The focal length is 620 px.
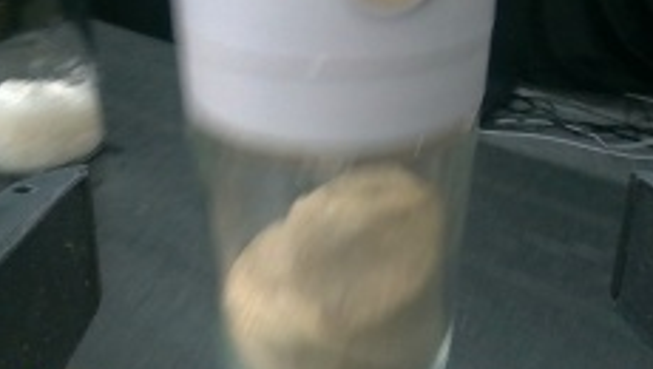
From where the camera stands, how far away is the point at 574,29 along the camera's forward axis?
7.334 feet

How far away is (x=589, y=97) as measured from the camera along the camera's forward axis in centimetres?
233.8

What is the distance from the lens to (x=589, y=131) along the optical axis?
6.838 feet

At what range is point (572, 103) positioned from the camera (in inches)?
90.85

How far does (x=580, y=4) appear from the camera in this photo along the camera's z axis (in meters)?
2.186

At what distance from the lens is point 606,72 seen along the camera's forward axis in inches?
88.36
